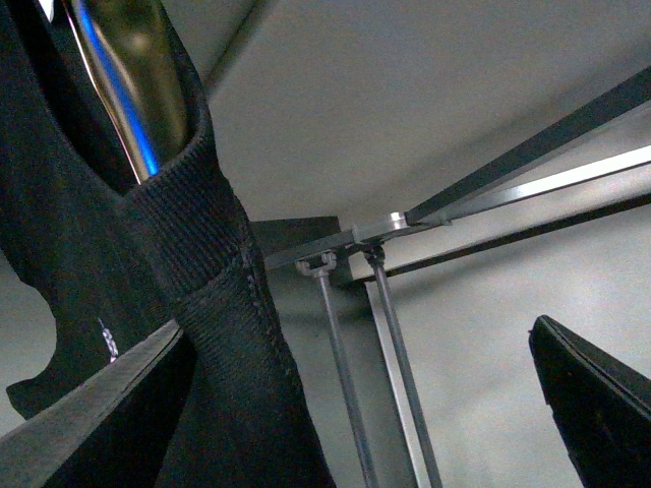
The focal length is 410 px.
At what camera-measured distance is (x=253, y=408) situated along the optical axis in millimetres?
80

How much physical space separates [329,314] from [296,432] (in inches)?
31.12

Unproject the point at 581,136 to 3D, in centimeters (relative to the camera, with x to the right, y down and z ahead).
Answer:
(24.4, -10.8, 38.2)

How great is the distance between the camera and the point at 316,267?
2.879 feet

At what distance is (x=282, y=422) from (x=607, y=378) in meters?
0.063

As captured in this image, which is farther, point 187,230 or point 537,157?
point 537,157

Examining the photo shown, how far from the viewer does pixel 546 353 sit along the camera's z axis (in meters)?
0.095

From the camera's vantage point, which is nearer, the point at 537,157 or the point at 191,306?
the point at 191,306

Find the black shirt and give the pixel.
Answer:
[92, 254]

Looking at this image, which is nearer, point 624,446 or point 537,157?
point 624,446

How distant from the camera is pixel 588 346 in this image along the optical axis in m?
0.086

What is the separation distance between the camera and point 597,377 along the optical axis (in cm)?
7.8

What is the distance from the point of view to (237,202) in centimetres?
8.1

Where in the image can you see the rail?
[549,183]

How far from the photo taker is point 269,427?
8.1 cm

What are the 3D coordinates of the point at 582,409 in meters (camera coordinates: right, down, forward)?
(0.053, 0.033, 0.083)

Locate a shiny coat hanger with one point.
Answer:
[127, 81]

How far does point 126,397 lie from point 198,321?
0.017m

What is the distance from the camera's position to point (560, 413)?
3.53 inches
